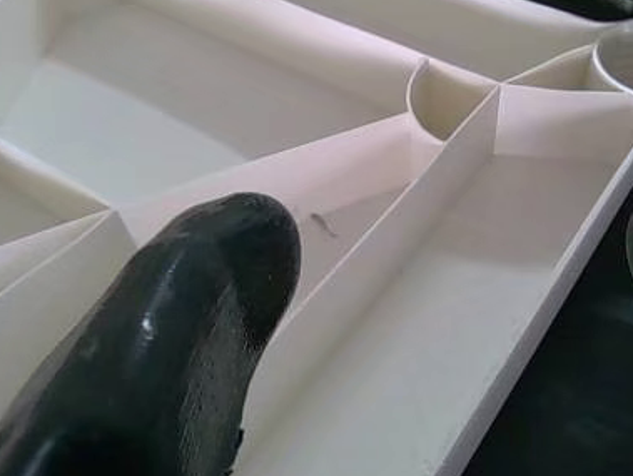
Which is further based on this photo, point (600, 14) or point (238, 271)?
point (600, 14)

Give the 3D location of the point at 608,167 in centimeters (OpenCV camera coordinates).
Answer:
(10.6, -2.5, 23.4)

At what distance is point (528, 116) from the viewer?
9.26 inches

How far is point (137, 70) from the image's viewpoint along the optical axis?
291 mm

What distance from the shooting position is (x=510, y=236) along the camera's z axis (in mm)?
222

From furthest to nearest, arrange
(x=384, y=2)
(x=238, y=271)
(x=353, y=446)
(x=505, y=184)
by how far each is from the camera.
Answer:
(x=384, y=2), (x=505, y=184), (x=353, y=446), (x=238, y=271)

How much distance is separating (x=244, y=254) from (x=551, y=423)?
0.149 m

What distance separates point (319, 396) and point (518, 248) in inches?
3.17

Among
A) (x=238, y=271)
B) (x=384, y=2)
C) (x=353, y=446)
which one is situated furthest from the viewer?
(x=384, y=2)

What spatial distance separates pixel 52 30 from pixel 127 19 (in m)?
0.033

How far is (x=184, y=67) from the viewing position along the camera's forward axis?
287 mm

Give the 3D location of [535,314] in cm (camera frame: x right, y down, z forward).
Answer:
(6.0, 2.1, 18.0)

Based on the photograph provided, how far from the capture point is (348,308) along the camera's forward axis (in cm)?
20.5

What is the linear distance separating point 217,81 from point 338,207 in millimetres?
82

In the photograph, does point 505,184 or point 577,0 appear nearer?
point 505,184

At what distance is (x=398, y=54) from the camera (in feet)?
0.810

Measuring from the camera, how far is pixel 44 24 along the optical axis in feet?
1.031

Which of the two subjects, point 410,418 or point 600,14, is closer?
point 410,418

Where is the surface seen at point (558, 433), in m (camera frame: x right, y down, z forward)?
(0.072, 0.059, 0.198)

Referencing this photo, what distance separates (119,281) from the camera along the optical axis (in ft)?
0.244

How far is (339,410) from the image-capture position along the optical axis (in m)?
0.194
